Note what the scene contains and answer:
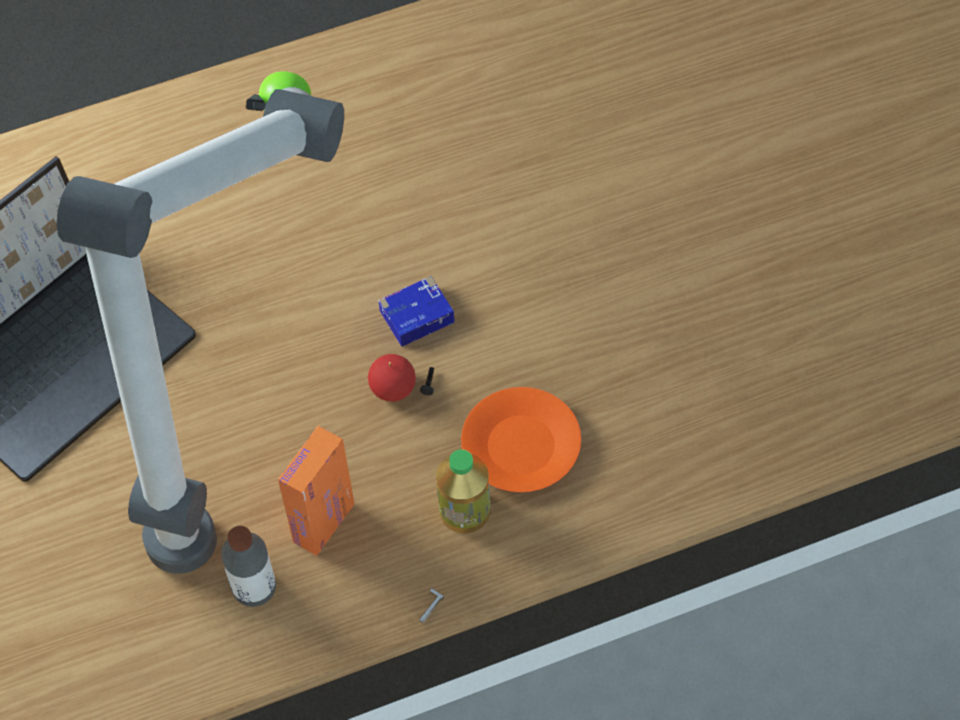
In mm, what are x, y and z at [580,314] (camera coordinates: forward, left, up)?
(2881, -141, 64)

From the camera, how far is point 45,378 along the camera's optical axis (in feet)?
9.307

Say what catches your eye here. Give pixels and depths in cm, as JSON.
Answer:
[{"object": "plate", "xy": [522, 438], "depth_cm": 277.6}, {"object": "bottle", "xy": [248, 567], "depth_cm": 257.2}]

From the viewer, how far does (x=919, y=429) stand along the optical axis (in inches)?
109.06

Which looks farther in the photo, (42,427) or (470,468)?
(42,427)

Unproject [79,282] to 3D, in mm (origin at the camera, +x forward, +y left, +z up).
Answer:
(2918, 569, 110)

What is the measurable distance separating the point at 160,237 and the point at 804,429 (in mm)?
961

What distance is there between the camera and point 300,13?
157.05 inches

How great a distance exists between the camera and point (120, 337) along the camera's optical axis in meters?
2.296

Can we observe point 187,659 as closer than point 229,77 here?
Yes

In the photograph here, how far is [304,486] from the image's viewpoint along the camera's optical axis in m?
2.549

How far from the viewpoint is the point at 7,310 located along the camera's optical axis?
287.4 cm

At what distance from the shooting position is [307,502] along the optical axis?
257.4cm

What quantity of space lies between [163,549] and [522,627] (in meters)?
0.819

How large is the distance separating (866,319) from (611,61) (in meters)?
0.579

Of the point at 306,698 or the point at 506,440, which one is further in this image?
the point at 306,698

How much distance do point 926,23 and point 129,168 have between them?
1.226 metres

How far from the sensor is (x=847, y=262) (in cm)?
291.3
